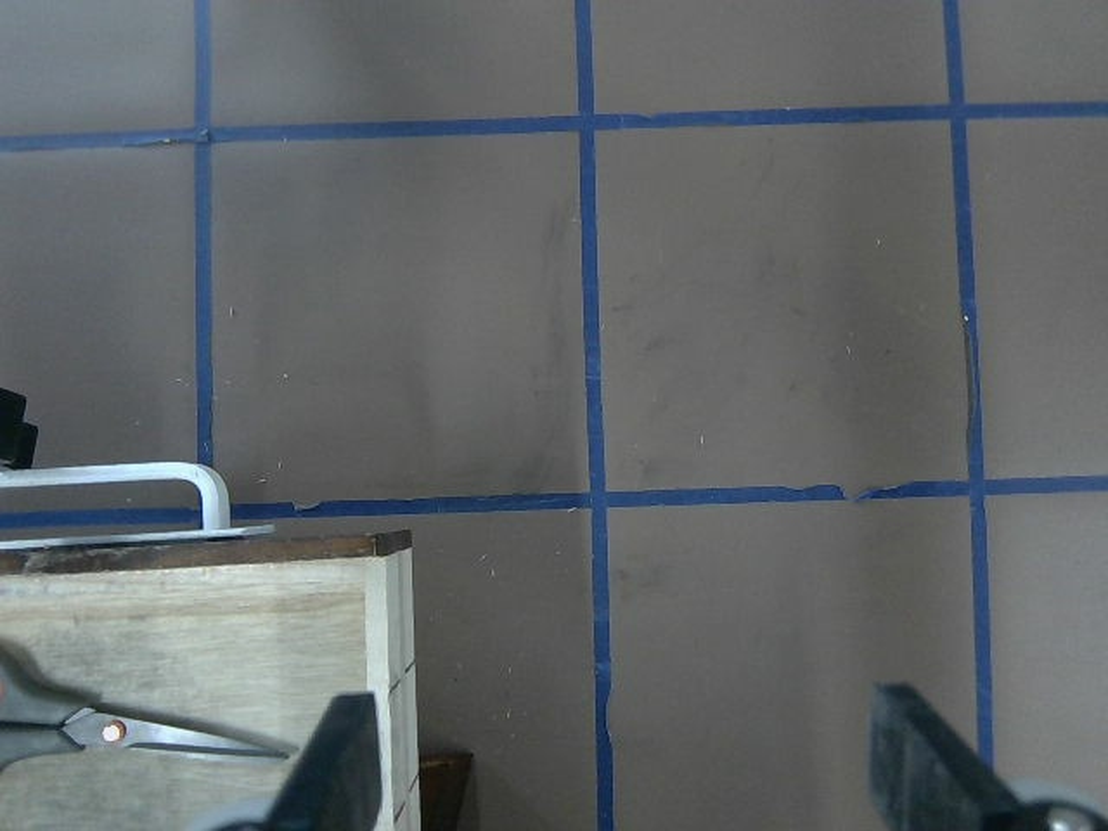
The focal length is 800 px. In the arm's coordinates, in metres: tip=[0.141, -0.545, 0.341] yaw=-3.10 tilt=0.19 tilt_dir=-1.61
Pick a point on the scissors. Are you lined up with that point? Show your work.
Scissors: pixel (44, 719)
Going straight down, the gripper lands at: (575, 558)
Offset right in the image ≈ -0.244 m
Offset up in the image ≈ -0.056 m
Image right, in the arm's axes = (cos(yaw), sin(yaw)) = (cos(-3.10), sin(-3.10)) = (-0.999, -0.042)
Image up, in the arm's axes = (-sin(yaw), cos(yaw)) = (0.042, -0.999)
Move = offset right × image right + offset up × image up = -0.244 × (-0.999, -0.042) + (-0.056) × (0.042, -0.999) = (0.241, 0.066) m
New position = tip + move = (0.141, -0.545) + (0.241, 0.066) = (0.382, -0.479) m
Length of the move = √(0.241² + 0.066²) = 0.250 m
Lined up (within 0.02 m)? 0.250 ≥ 0.02, so no
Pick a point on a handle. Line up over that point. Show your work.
Handle: pixel (148, 471)
Going straight down, the gripper lands at: (575, 558)
Offset right in the image ≈ -0.189 m
Offset up in the image ≈ 0.054 m
Image right, in the arm's axes = (cos(yaw), sin(yaw)) = (cos(-3.10), sin(-3.10)) = (-0.999, -0.042)
Image up, in the arm's axes = (-sin(yaw), cos(yaw)) = (0.042, -0.999)
Move = offset right × image right + offset up × image up = -0.189 × (-0.999, -0.042) + 0.054 × (0.042, -0.999) = (0.191, -0.046) m
New position = tip + move = (0.141, -0.545) + (0.191, -0.046) = (0.332, -0.591) m
Length of the move = √(0.191² + (-0.046)²) = 0.196 m
Lined up already (within 0.02 m)? 0.196 ≥ 0.02, so no
